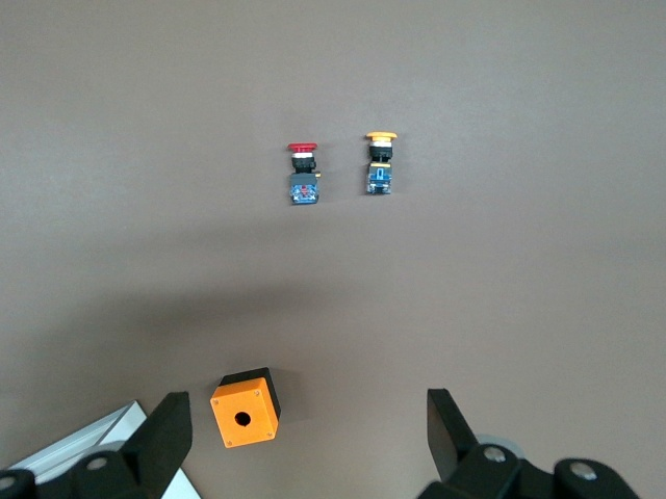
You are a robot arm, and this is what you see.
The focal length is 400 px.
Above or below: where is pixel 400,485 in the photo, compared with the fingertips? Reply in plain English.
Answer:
Pixel 400,485 appears below the fingertips in the photo.
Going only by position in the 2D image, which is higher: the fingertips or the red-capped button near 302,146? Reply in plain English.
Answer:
In the 2D image, the red-capped button near 302,146 appears higher than the fingertips.
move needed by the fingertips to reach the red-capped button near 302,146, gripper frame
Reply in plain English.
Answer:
The TCP reaches the red-capped button near 302,146 after a tool-frame translation of 2.7 centimetres to the left, 15.1 centimetres up and 36.3 centimetres forward.
